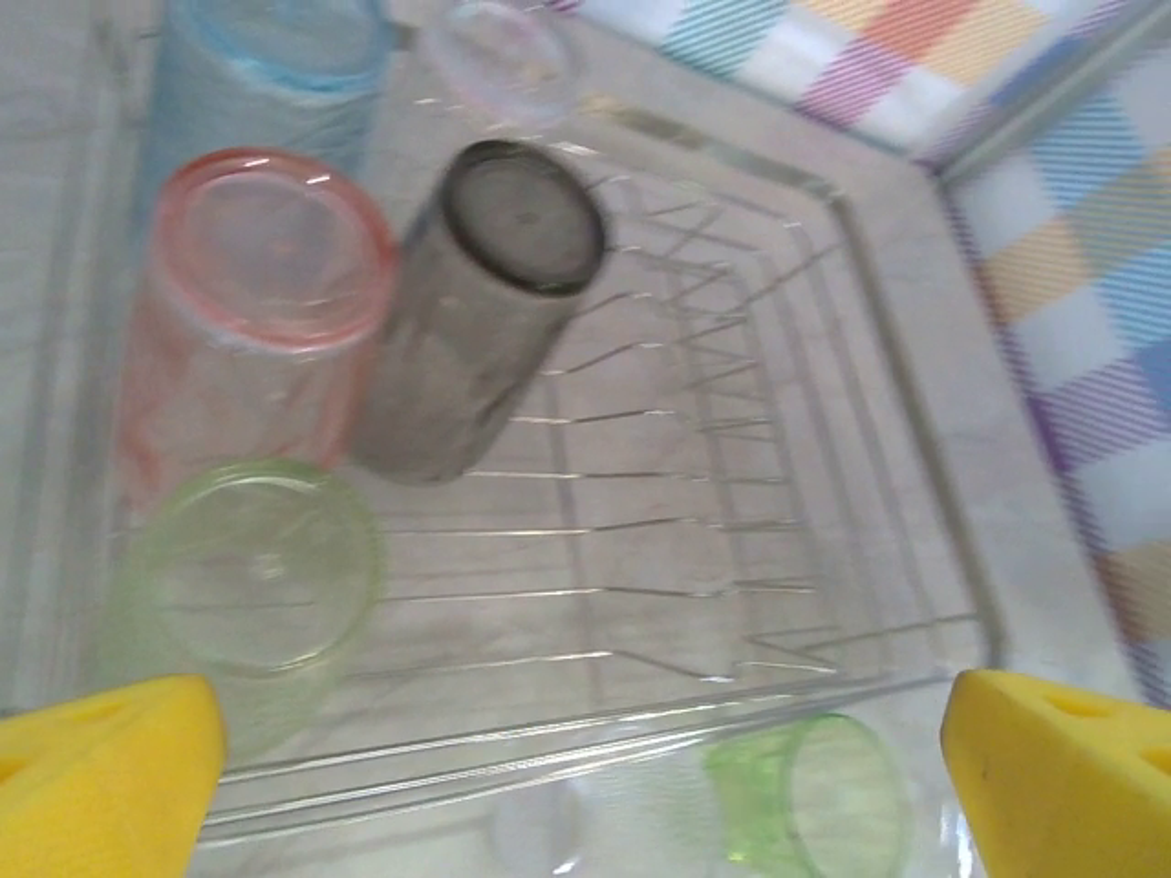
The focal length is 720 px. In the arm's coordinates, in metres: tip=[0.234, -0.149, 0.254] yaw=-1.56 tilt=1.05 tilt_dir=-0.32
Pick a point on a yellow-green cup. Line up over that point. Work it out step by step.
Yellow-green cup: pixel (257, 577)
Spot straight below the gripper: (267, 797)
Error right in the picture ≈ -0.033 m
Error up in the picture ≈ 0.042 m
Picture right, in the arm's axes = (cos(yaw), sin(yaw)) = (cos(-1.56), sin(-1.56)) = (0.011, -1.000)
Picture up, in the arm's axes = (-sin(yaw), cos(yaw)) = (1.000, 0.011)
Move = error right * picture right + error up * picture up = -0.033 * (0.011, -1.000) + 0.042 * (1.000, 0.011) = (0.042, 0.033) m
Goal = tip + move = (0.234, -0.149) + (0.042, 0.033) = (0.276, -0.116) m
Distance to move = sqrt(0.042^2 + 0.033^2) = 0.053 m
Already lined up (within 0.02 m)? 0.053 >= 0.02, so no
